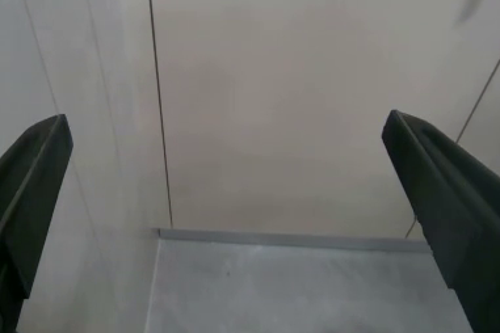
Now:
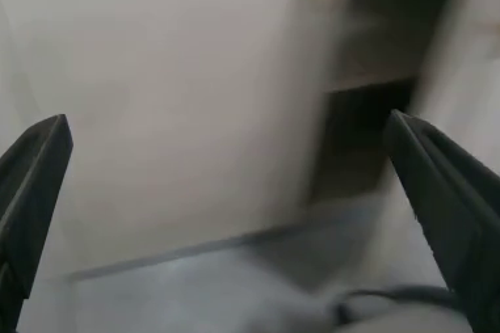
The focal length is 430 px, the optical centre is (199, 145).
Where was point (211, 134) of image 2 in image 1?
[337, 115]
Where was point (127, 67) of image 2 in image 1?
[266, 19]
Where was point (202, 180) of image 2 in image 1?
[313, 164]
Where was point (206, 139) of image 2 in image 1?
[330, 119]
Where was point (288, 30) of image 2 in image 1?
[462, 8]
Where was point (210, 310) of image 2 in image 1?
[285, 306]
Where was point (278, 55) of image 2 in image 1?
[442, 37]
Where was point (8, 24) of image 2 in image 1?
out of view
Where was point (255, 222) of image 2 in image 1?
[357, 227]
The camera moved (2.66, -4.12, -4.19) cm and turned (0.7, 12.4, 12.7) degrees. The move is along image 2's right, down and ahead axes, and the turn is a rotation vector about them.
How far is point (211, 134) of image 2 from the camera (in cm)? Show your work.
Match in image 1: (337, 115)
Lens distortion: small
Corrected for the turn = (337, 115) rotated by (-0.7, -12.4, -12.7) degrees = (231, 103)
Disparity in y = 103 - 134 = -31 px
Pixels from centre = 103 - 145 = -42 px
Depth = (focal length * move down - pixels from centre * move ahead) / disparity = (430 * (-4.12) - (-42) * (-4.19)) / (-31) = (-1771.6 - 175.98) / (-31) = -1947.58 / (-31) = 62.8 cm
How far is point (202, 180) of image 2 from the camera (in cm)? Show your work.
Match in image 1: (313, 164)
Lens distortion: small
Corrected for the turn = (313, 164) rotated by (-0.7, -12.4, -12.7) degrees = (220, 154)
Disparity in y = 154 - 180 = -26 px
Pixels from centre = 154 - 145 = 9 px
Depth = (focal length * move down - pixels from centre * move ahead) / disparity = (430 * (-4.12) - 9 * (-4.19)) / (-26) = (-1771.6 - (-37.71)) / (-26) = -1733.89 / (-26) = 66.7 cm
